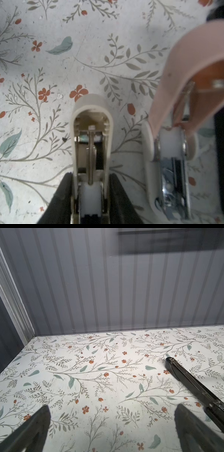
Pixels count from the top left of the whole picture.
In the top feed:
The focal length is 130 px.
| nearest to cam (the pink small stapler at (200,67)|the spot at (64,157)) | The pink small stapler at (200,67). |
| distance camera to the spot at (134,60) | 11 cm. |
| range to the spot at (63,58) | 12 cm. |
